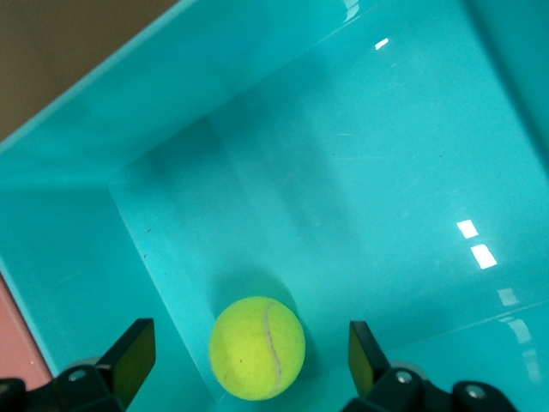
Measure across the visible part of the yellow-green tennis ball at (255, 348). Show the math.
Real span ≈ 6.4 cm
Opposite edges: (208, 348), (305, 348)
Apparent span = 305 - 208 = 97 px
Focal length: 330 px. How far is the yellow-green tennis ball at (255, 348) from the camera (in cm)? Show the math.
Depth = focal length · real span / apparent span = 330 · 6.4 / 97 = 21.8 cm
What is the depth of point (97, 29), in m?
0.26
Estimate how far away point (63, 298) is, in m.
0.21
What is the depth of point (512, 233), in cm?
20.4
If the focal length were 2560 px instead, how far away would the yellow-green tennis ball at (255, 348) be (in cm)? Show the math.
Depth = focal length · real span / apparent span = 2560 · 6.4 / 97 = 168.9 cm
